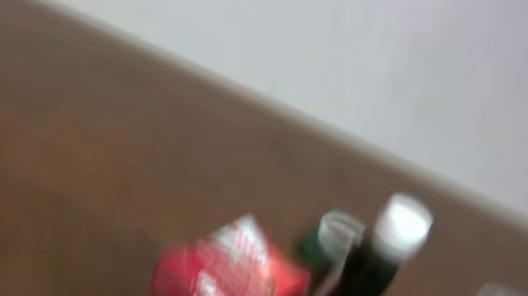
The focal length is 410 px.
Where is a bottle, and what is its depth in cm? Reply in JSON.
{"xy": [359, 278], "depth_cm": 26.9}
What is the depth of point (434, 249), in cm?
45.6
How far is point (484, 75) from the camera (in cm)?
50.1
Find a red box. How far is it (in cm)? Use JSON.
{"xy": [227, 278], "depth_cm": 26.9}
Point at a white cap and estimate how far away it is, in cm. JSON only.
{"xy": [405, 219], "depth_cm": 25.3}
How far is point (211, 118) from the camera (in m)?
0.52
